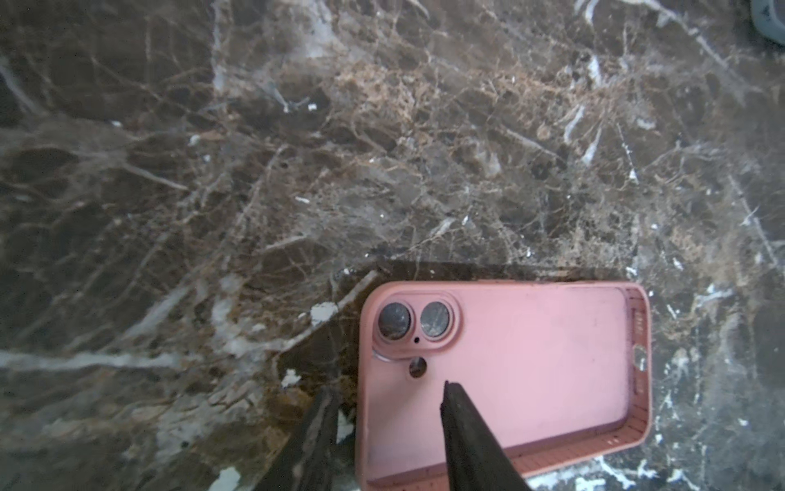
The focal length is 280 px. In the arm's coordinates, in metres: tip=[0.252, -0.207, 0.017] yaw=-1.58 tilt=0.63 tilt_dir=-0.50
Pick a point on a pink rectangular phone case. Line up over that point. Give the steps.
Pink rectangular phone case: pixel (530, 361)
Going straight down, the gripper lands at: (377, 392)
Error right in the picture ≈ 0.072 m
Error up in the picture ≈ 0.004 m
Picture right, in the arm's axes = (cos(yaw), sin(yaw)) = (cos(-1.58), sin(-1.58)) = (-0.009, -1.000)
Picture up, in the arm's axes = (-sin(yaw), cos(yaw)) = (1.000, -0.009)
Move = error right * picture right + error up * picture up = 0.072 * (-0.009, -1.000) + 0.004 * (1.000, -0.009) = (0.003, -0.072) m
Goal = tip + move = (0.252, -0.207) + (0.003, -0.072) = (0.255, -0.279) m
Length of the move = sqrt(0.003^2 + (-0.072)^2) = 0.072 m
Lined up already (within 0.02 m)? 0.072 >= 0.02, so no
